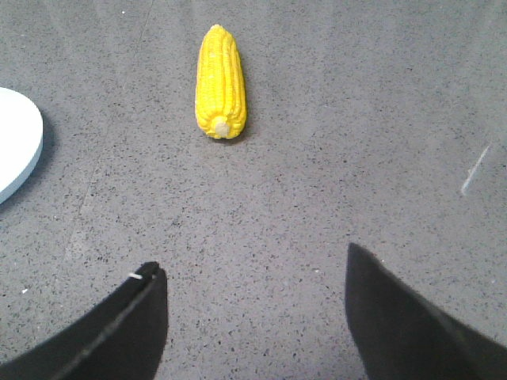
Query: How far off is the corn from whoever took this picture? Roughly is fine.
Result: 379 millimetres
Query: Determine the physical width of the corn. Roughly is fine.
Result: 50 millimetres
